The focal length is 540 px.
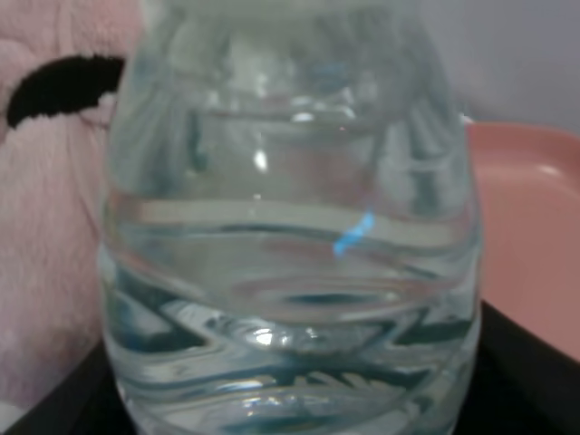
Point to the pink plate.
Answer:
(534, 226)

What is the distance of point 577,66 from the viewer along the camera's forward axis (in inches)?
11.08
